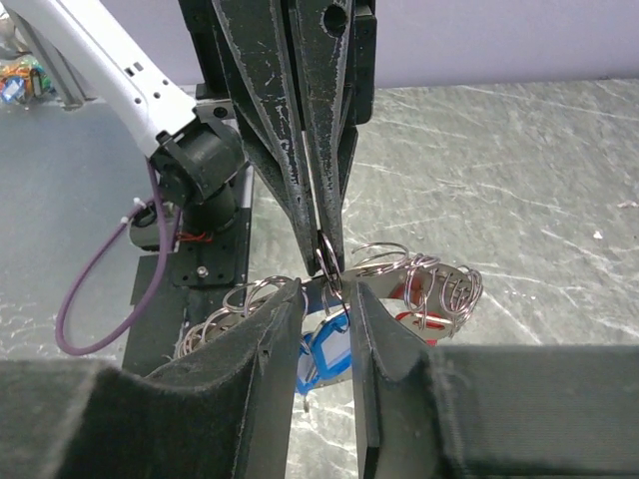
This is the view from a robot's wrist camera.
Q1. Give me the depth of the spot at pixel column 447, row 167.
A1. Approximately 60.1 cm

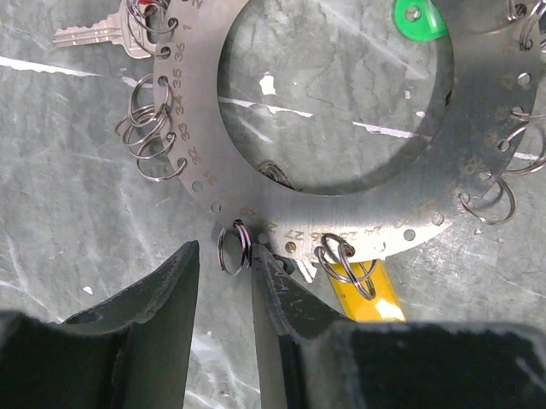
Q2. Give me the depth of the spot at pixel column 195, row 154.
A2. Approximately 14.9 cm

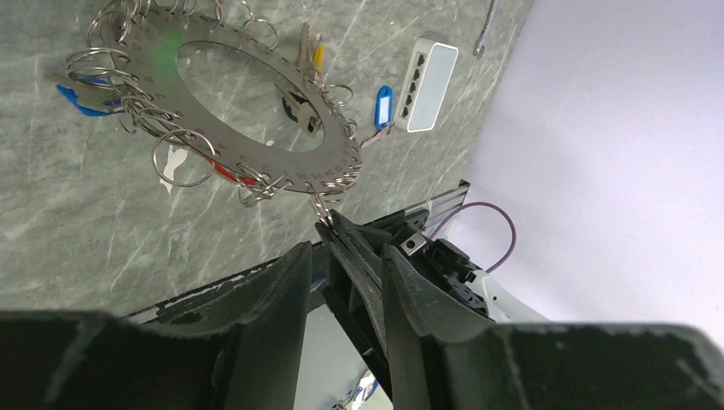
Q3. Give me the depth of the spot at pixel column 482, row 207.
A3. Approximately 80.5 cm

